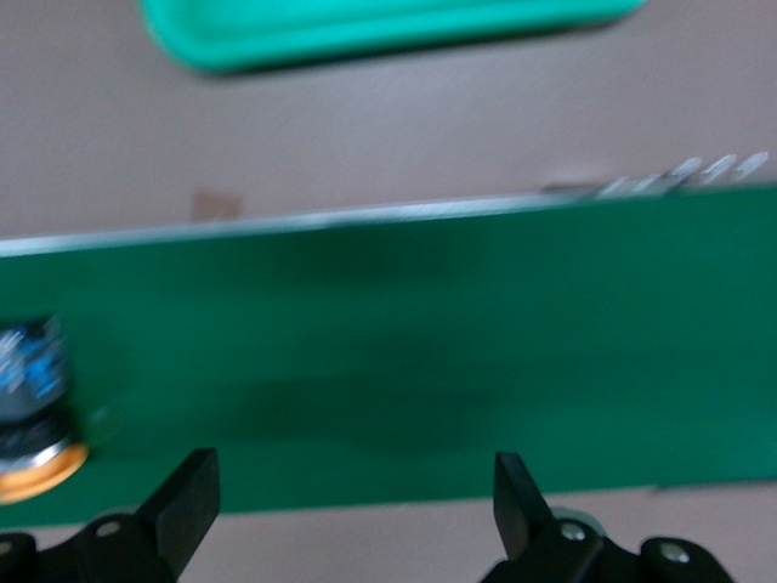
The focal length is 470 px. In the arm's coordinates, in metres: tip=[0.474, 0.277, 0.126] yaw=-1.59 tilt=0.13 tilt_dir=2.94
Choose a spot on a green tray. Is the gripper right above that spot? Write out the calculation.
Green tray: pixel (211, 35)
Going straight down, the gripper lands at: (370, 389)
Gap right in the picture ~ -0.079 m
Gap up in the picture ~ 0.169 m
Picture right, in the arm's axes = (cos(yaw), sin(yaw)) = (cos(-1.59), sin(-1.59)) = (-0.019, -1.000)
Picture up, in the arm's axes = (-sin(yaw), cos(yaw)) = (1.000, -0.019)
Move = gap right * picture right + gap up * picture up = -0.079 * (-0.019, -1.000) + 0.169 * (1.000, -0.019) = (0.171, 0.076) m
Goal = tip + move = (0.474, 0.277) + (0.171, 0.076) = (0.645, 0.353) m
Length of the move = sqrt(0.171**2 + 0.076**2) = 0.187 m
Lined up (within 0.02 m)? 0.187 >= 0.02, so no
